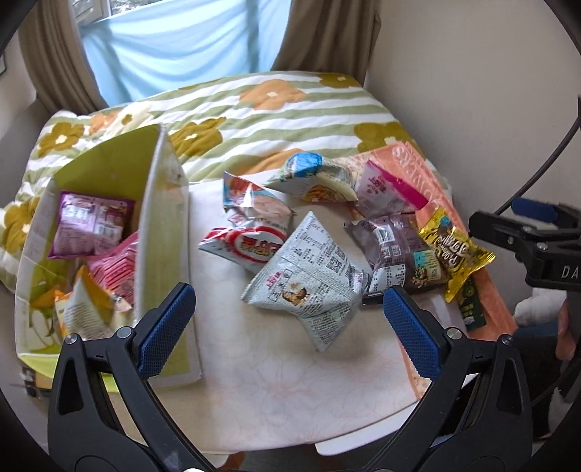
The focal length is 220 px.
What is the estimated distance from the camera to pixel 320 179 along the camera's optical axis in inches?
10.65

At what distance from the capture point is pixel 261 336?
0.23 metres

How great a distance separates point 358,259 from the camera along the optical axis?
0.921ft

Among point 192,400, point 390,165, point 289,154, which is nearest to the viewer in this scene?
point 192,400

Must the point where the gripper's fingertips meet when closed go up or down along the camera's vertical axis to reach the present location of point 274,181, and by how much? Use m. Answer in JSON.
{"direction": "up", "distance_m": 0.084}

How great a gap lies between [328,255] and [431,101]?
0.94 meters

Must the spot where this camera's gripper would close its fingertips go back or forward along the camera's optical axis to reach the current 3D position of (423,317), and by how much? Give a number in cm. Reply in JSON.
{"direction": "back", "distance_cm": 5.7}

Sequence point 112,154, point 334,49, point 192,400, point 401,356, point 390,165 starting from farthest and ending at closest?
point 334,49
point 390,165
point 112,154
point 401,356
point 192,400

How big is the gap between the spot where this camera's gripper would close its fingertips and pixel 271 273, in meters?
0.09

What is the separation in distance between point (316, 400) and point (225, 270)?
7.53 inches

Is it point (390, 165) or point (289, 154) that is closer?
point (390, 165)

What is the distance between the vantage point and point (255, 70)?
47.23 inches

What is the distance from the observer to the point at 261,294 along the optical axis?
0.669 feet

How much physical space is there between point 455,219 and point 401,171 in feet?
0.49

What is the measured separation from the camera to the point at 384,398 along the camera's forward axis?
181mm

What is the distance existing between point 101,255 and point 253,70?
1.42m

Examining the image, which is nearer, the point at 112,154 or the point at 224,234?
the point at 224,234

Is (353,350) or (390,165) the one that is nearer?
(353,350)

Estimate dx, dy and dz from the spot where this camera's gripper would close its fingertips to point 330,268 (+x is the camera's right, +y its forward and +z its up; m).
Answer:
(0.040, 0.080, -0.010)

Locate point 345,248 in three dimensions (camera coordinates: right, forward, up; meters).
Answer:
(0.074, 0.289, -0.034)

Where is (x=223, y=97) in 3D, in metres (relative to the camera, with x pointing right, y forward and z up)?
(-0.294, 0.854, 0.554)

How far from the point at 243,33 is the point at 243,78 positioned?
43.4 centimetres

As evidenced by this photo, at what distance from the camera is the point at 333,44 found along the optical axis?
0.98 metres

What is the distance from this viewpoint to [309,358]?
213mm

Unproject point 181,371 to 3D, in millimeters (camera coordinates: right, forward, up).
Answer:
(-108, 167, -149)

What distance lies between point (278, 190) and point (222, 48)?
4.330 ft

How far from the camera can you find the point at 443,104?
65.0cm
